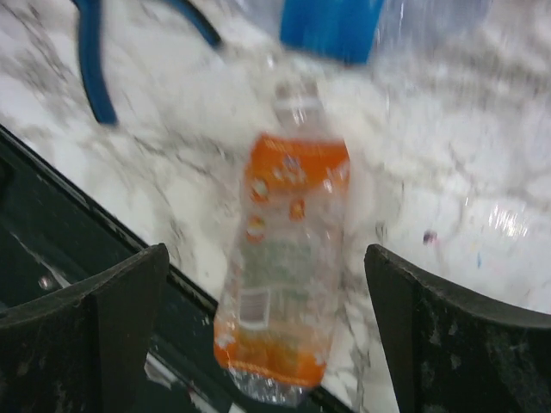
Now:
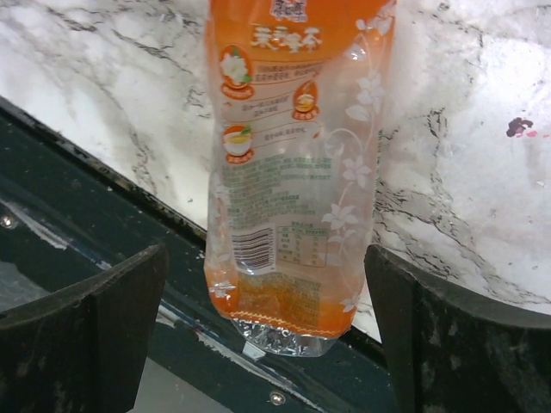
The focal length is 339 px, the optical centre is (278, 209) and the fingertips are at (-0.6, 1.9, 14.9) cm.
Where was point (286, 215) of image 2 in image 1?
[279, 283]
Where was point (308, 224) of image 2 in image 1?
[294, 290]
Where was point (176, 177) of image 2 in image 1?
[198, 256]
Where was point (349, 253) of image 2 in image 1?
[321, 316]
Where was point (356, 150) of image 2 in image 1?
[327, 242]
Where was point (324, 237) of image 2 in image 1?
[304, 301]
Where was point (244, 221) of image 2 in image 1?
[251, 284]
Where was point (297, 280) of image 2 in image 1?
[282, 336]
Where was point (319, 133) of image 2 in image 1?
[304, 229]
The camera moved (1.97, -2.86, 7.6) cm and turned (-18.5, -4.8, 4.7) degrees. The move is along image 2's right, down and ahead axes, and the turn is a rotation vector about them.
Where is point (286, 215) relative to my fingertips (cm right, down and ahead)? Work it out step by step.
Match in image 1: (279, 283)
Lens distortion: small
Corrected for the turn = (279, 283) rotated by (18.5, 4.8, -4.7) degrees = (309, 171)
Shift in y = 171 − 215 = -44 px
Pixels from centre = 171 − 209 = -38 px
Depth = (focal length × move down − pixels from centre × move ahead) / shift = (339 × (-2.86) − (-38) × 7.6) / (-44) = (-969.54 − (-288.8)) / (-44) = -680.74 / (-44) = 15.5 cm
Right of the camera = (x − centre x) × depth / focal length = (286 − 278) × 15.5 / 339 = 0.4 cm
Down from the camera = (y − centre y) × depth / focal length = (215 − 209) × 15.5 / 339 = 0.3 cm
Offset = (right, down, depth) − fingertips = (0.4, 0.3, 15.5) − (-0.6, 1.9, 14.9) = (1.0, -1.6, 0.6) cm
Between the fingers? no
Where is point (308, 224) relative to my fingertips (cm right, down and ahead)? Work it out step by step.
Match in image 1: (294, 290)
Lens distortion: small
Corrected for the turn = (294, 290) rotated by (18.5, 4.8, -4.7) degrees = (324, 177)
Shift in y = 177 − 224 = -47 px
Pixels from centre = 177 − 209 = -32 px
Depth = (focal length × move down − pixels from centre × move ahead) / shift = (339 × (-2.86) − (-32) × 7.6) / (-47) = (-969.54 − (-243.2)) / (-47) = -726.34 / (-47) = 15.5 cm
Right of the camera = (x − centre x) × depth / focal length = (308 − 278) × 15.5 / 339 = 1.4 cm
Down from the camera = (y − centre y) × depth / focal length = (224 − 209) × 15.5 / 339 = 0.7 cm
Offset = (right, down, depth) − fingertips = (1.4, 0.7, 15.5) − (-0.6, 1.9, 14.9) = (2.0, -1.2, 0.6) cm
Between the fingers? maybe
